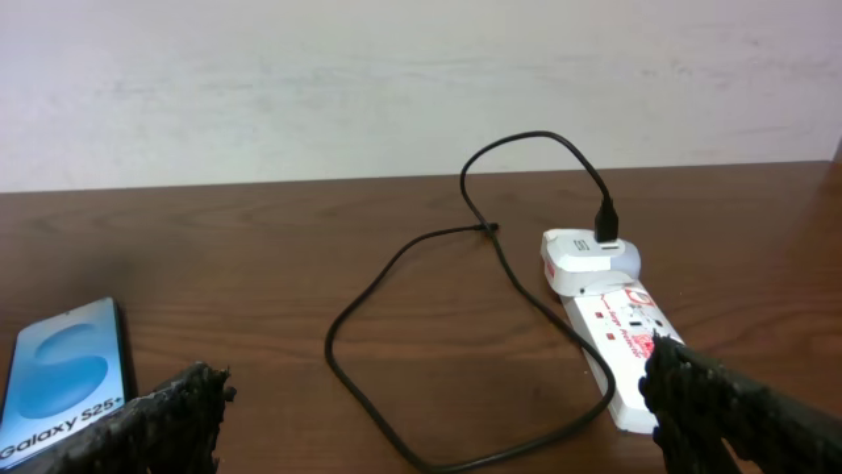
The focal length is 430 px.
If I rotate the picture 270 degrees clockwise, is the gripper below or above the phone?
above
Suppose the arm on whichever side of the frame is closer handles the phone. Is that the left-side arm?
yes
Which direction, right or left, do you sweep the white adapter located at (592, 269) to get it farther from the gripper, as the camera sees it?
right
